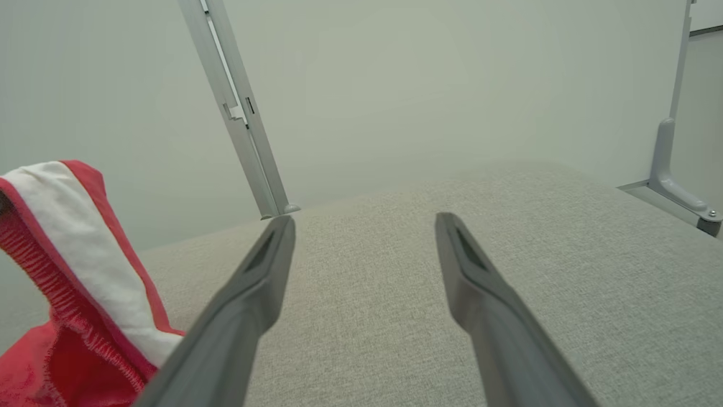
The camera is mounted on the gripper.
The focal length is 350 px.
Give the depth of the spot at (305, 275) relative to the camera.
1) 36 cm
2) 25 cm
1
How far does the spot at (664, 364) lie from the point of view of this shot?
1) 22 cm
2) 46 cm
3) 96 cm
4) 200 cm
1
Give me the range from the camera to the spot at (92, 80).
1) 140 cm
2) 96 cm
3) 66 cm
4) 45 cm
3
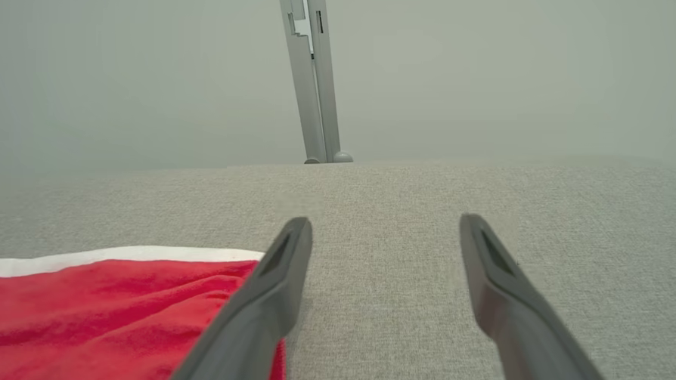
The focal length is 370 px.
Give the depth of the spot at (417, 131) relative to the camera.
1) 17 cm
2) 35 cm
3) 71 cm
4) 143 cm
3
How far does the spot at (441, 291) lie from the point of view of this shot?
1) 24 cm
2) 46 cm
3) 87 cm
1
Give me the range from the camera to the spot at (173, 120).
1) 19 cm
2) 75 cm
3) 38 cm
2
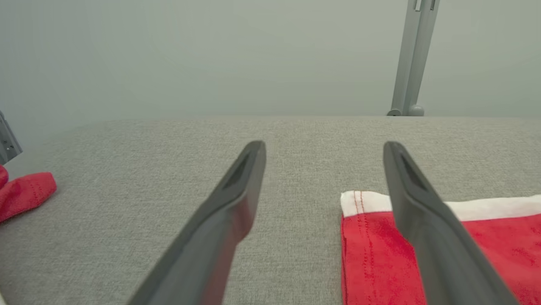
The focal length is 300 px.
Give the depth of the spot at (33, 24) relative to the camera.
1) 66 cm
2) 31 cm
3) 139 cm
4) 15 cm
1
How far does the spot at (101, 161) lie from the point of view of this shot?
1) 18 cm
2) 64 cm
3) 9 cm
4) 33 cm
4
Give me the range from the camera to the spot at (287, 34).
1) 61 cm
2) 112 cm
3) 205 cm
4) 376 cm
1
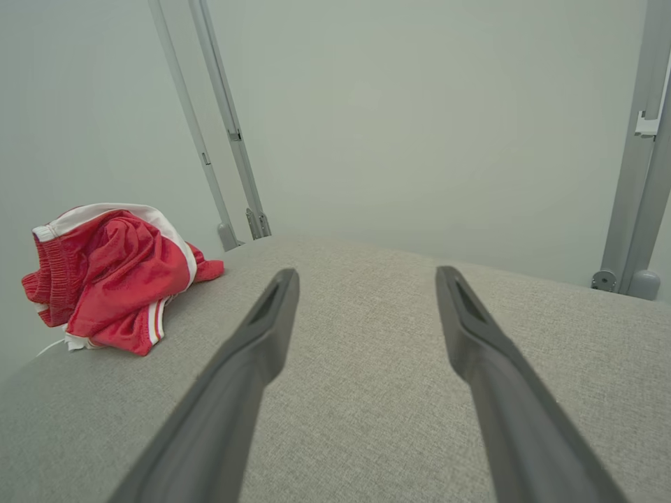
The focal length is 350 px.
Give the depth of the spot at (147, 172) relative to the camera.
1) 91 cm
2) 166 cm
1
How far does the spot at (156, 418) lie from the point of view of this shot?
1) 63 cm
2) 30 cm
2
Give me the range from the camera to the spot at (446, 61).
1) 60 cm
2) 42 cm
1
